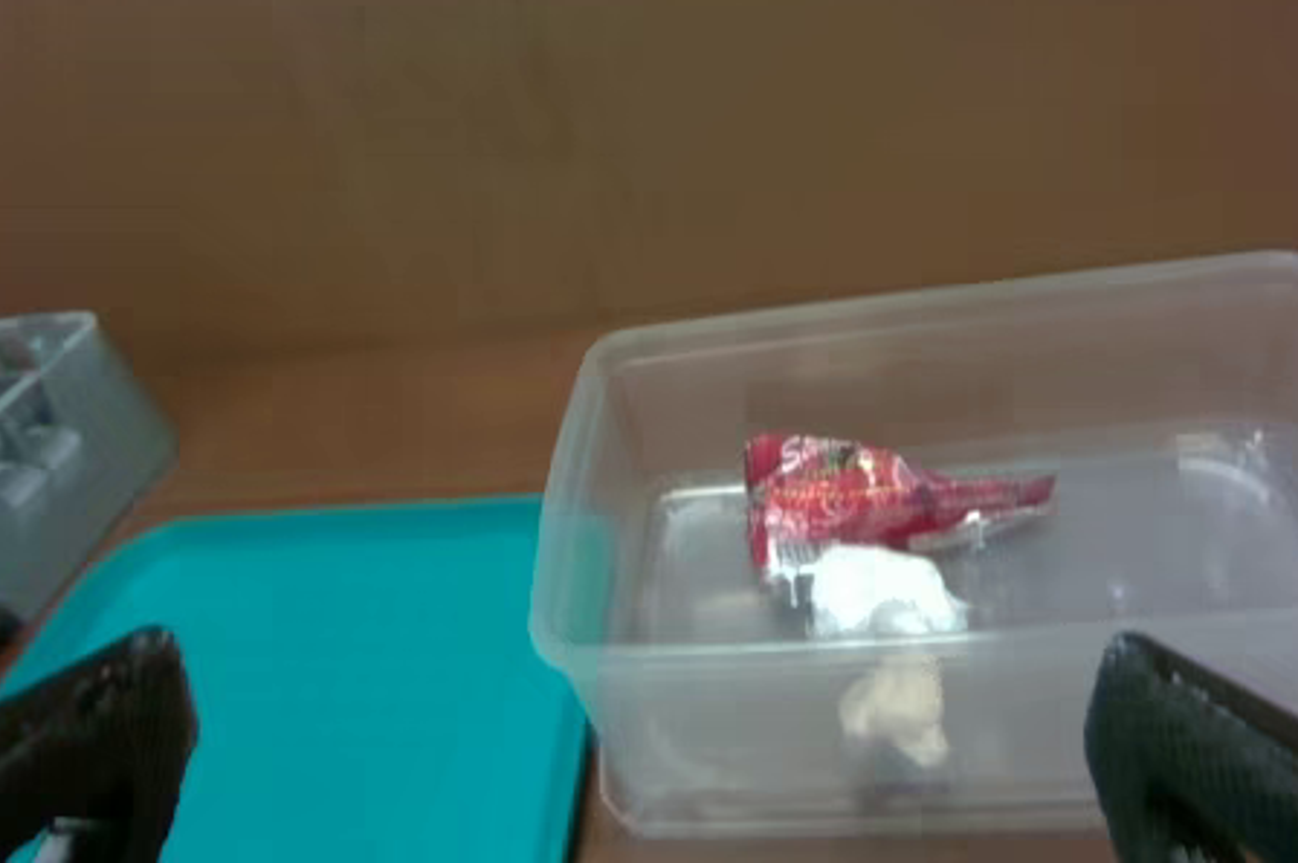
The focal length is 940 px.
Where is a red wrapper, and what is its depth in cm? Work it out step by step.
Position in the image: (832, 487)
Endpoints: (748, 506), (1050, 506)
Span in the image = 1050 − 748 = 302 px
Actual span ≈ 13.4 cm
Depth = focal length × actual span ÷ span in the image = 940 × 13.4 ÷ 302 = 41.7 cm
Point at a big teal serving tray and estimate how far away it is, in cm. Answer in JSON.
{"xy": [389, 716], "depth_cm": 41.4}
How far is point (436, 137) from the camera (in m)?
0.590
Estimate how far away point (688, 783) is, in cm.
34.7
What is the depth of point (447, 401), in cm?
62.0
